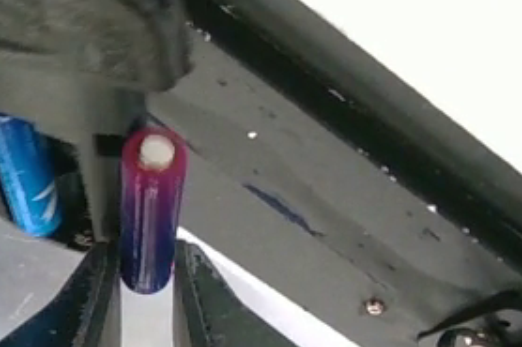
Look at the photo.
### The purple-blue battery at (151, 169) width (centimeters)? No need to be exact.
1 cm

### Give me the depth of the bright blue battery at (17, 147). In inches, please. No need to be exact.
5 in

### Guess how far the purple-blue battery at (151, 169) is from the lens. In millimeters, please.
117 mm

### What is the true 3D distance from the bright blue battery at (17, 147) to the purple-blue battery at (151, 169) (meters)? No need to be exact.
0.03 m

